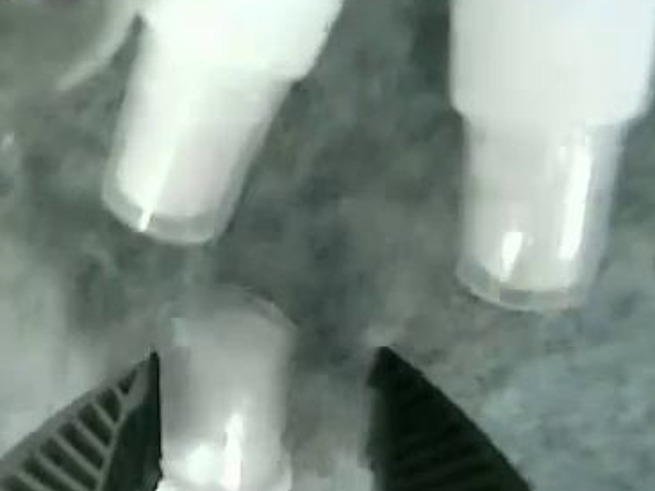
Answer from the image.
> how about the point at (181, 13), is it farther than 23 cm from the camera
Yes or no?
No
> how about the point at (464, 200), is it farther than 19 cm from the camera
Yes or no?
No
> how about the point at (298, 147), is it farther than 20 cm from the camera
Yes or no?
No
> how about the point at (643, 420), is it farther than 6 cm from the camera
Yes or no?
Yes
